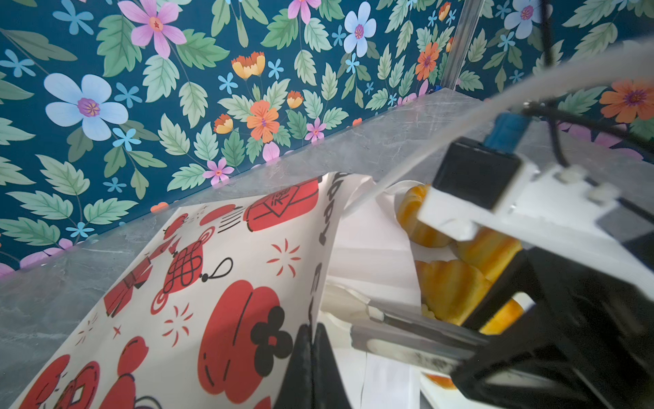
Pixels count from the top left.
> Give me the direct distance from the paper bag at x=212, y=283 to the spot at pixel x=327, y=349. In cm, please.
9.9
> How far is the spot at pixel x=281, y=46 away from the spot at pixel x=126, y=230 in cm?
41.9
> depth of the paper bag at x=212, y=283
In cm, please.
14.6
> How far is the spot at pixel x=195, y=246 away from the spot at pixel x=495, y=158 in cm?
19.8
